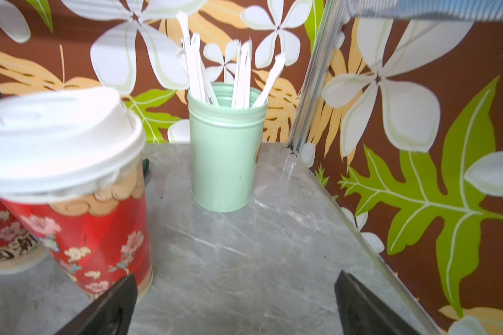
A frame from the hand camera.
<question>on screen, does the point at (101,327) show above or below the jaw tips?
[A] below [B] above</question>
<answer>[A]</answer>
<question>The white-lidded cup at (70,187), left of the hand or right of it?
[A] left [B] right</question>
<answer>[A]</answer>
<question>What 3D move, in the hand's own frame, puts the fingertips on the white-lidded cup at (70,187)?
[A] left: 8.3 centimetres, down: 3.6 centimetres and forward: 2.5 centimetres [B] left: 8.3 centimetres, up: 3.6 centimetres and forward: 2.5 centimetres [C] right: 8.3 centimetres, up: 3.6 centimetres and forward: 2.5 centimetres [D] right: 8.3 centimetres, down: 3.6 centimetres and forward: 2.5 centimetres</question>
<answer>[B]</answer>
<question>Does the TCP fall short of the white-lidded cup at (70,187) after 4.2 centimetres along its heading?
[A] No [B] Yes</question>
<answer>[A]</answer>
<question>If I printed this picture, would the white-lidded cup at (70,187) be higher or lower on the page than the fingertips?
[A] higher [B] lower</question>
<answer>[A]</answer>
